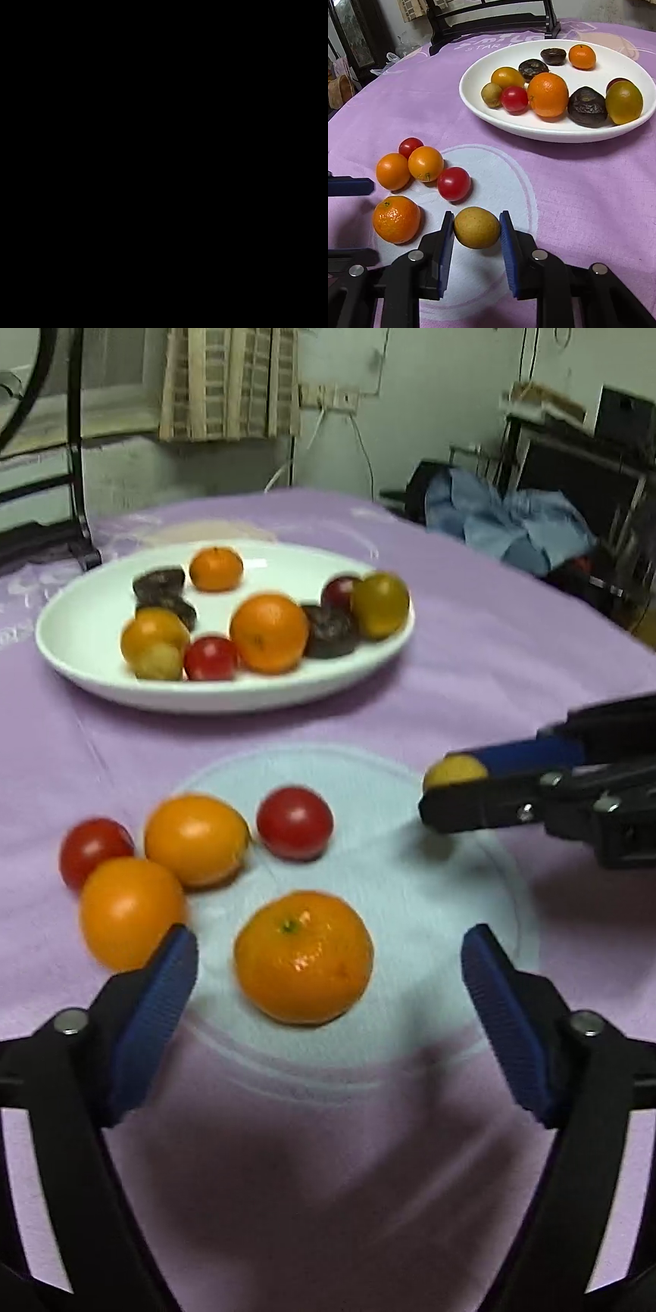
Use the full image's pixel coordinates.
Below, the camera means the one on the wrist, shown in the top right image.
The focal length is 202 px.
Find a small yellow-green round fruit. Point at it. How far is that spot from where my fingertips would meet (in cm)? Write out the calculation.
Where the fingertips would meet: pixel (480, 222), depth ≈ 12.9 cm
Small yellow-green round fruit: pixel (477, 227), depth ≈ 10.6 cm
Forward = object depth - fingertip depth = 10.6 - 12.9 = -2.3 cm
Right of the fingertips ≈ -0.2 cm
Down from the fingertips ≈ -0.3 cm
Total distance = √(forward² + right² + down²) = √((-2.3)² + (-0.2)² + (-0.3)²) = 2.3 cm
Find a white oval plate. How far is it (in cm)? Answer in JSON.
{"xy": [641, 116], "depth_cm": 13.4}
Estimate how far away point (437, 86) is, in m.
0.341
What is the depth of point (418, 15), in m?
0.889
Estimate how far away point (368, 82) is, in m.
1.604
